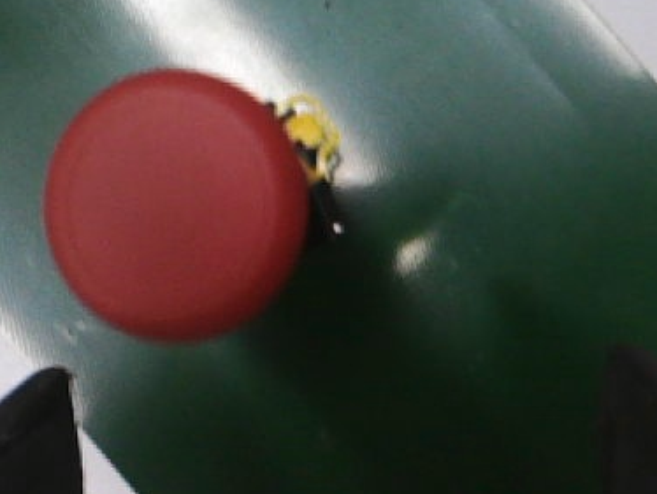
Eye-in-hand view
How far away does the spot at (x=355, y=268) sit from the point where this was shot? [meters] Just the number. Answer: 0.197
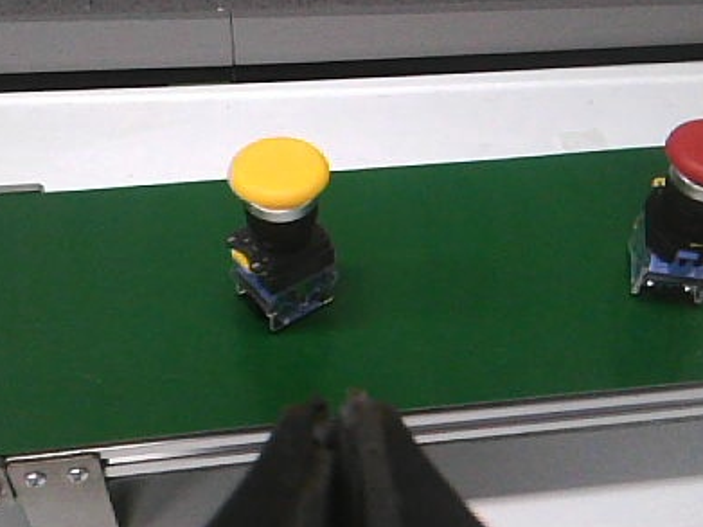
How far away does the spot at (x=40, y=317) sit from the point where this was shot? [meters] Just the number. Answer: 0.368
